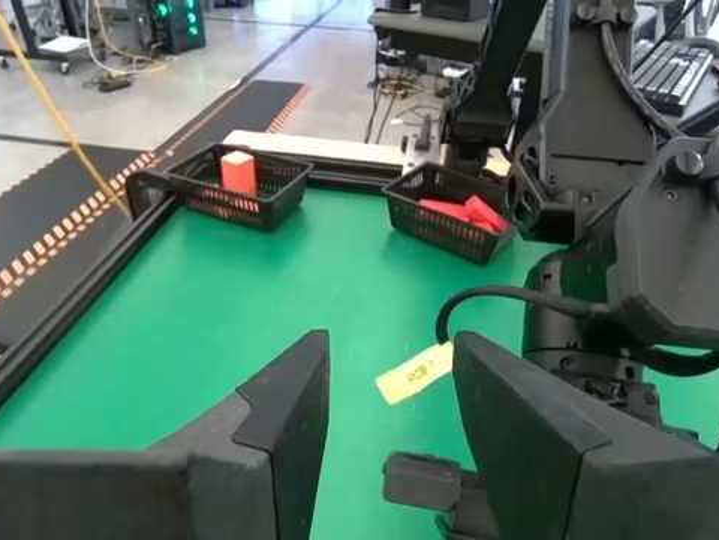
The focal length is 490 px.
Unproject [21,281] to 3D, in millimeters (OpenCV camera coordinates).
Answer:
(-1257, 42, 1756)

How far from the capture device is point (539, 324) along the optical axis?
0.807ft

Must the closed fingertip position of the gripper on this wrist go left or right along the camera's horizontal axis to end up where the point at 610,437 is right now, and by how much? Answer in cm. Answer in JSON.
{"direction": "right", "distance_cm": 2.5}

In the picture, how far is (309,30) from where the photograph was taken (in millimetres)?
4978

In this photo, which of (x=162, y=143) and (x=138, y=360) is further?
(x=162, y=143)

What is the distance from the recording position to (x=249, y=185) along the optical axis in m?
0.612

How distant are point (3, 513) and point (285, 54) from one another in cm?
472.0

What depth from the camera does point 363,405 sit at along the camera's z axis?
0.389 metres

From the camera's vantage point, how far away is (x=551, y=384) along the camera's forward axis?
0.257 ft

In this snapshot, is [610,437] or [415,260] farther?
[415,260]

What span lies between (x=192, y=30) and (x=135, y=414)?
4637 mm

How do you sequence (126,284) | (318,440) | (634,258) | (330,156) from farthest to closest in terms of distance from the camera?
(330,156)
(126,284)
(634,258)
(318,440)

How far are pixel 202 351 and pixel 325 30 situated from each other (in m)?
5.253

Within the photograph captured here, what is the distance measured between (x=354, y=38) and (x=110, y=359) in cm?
503.7

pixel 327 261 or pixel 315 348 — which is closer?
pixel 315 348

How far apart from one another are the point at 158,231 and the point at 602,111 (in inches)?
19.12

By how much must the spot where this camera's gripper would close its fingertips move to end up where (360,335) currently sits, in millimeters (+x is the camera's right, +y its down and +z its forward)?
(-7, 41, 345)

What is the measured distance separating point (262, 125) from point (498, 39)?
270.7 cm

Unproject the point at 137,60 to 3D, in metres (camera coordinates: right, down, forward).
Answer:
(-1.850, -1.734, 3.970)

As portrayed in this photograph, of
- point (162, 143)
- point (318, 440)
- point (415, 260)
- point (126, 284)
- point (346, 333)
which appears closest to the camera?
point (318, 440)

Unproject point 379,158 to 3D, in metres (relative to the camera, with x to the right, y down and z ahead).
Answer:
(0.031, -0.174, 0.760)

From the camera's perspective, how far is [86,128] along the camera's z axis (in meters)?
2.891

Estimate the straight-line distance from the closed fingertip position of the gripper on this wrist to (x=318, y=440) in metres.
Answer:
0.027

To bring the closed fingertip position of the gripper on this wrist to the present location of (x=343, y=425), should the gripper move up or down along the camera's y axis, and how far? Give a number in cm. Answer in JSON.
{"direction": "down", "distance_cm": 10.0}

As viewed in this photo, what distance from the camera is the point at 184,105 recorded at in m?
3.246

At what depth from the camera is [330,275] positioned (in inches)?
20.62

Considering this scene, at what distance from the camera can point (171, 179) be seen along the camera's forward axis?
0.592 m
